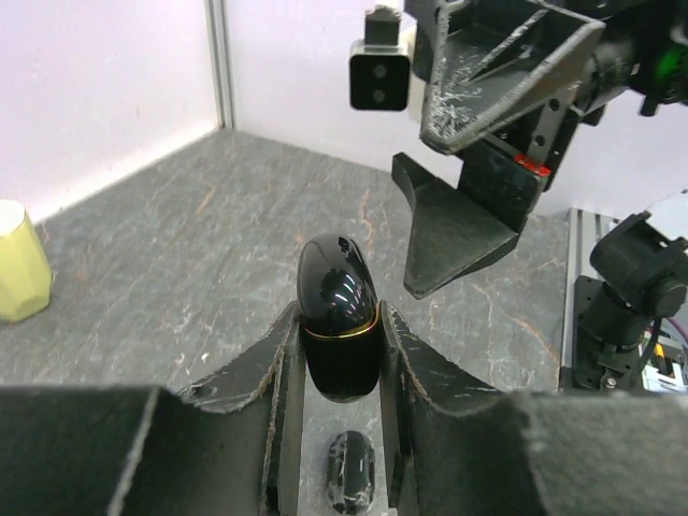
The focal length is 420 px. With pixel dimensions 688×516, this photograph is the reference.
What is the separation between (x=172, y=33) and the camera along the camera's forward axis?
29.04 inches

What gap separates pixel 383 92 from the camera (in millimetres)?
282

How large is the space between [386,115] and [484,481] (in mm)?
786

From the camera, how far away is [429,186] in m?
0.267

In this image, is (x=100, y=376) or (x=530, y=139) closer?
(x=530, y=139)

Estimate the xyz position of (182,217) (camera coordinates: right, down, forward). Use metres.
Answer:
(-0.252, -0.063, 0.631)

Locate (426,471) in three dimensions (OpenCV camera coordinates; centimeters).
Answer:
(1.1, 3.1, 6.2)

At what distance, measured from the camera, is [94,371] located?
0.417m

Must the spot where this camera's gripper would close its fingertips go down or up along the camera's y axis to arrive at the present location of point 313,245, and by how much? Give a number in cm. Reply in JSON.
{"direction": "up", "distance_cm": 2.3}

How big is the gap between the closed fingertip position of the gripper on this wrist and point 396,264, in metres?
0.440

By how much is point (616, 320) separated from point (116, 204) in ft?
2.273

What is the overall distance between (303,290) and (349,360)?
0.078 feet

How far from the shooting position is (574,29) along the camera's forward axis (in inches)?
6.33

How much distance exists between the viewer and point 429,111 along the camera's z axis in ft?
0.502

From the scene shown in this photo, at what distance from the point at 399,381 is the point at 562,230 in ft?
2.271

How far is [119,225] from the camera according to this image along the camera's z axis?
1.980 ft

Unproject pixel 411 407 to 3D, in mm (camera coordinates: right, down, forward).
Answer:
(11, 27, 75)

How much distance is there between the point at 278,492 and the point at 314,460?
32.7 cm

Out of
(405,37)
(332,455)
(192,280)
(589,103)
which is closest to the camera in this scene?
(589,103)

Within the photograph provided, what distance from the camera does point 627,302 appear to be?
0.425 metres

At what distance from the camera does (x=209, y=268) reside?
549mm

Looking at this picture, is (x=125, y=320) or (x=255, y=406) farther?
(x=125, y=320)

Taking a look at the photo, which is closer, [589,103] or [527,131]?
[527,131]

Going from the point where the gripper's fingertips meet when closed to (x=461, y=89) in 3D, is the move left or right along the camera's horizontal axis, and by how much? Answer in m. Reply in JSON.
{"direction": "right", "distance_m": 0.044}

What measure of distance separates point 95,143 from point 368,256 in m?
0.476

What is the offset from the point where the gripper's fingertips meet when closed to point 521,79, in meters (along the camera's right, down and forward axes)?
(0.069, -0.089, 0.014)

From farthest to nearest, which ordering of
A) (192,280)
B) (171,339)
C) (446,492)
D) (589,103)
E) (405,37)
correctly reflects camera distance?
1. (192,280)
2. (171,339)
3. (405,37)
4. (589,103)
5. (446,492)
